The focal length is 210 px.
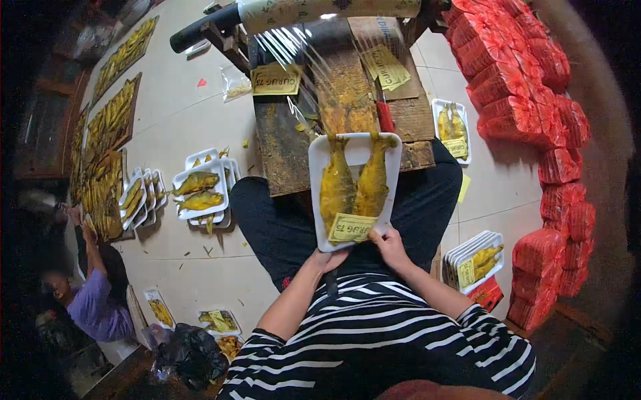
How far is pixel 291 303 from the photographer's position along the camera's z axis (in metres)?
0.366

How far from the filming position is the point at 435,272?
61.9cm

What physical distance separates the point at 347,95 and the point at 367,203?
0.636ft

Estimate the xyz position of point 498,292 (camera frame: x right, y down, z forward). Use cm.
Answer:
(79.0, 40.7, 62.4)

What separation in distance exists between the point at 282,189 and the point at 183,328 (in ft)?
2.855

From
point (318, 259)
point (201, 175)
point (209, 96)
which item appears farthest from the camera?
point (209, 96)

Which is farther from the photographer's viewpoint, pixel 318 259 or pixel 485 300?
pixel 485 300

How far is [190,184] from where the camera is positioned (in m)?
0.519

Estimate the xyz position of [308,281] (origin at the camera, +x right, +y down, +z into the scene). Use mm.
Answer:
(-37, 154, 390)

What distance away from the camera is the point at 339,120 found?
12.97 inches

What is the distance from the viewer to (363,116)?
32.8 centimetres

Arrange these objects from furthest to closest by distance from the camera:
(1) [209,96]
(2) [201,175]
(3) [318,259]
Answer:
1. (1) [209,96]
2. (2) [201,175]
3. (3) [318,259]

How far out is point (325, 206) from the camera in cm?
34.1

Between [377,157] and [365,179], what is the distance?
0.041 metres

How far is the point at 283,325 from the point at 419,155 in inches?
17.10

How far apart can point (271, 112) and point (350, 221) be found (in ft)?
0.868

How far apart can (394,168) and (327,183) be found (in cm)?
11.7

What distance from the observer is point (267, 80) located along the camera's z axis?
1.128 ft

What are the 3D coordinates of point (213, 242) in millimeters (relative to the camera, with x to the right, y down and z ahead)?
(-388, 132, 623)

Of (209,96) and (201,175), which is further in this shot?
(209,96)

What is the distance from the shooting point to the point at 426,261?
1.631ft

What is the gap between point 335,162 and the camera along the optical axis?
30.4 cm

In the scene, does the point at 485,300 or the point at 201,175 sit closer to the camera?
the point at 201,175
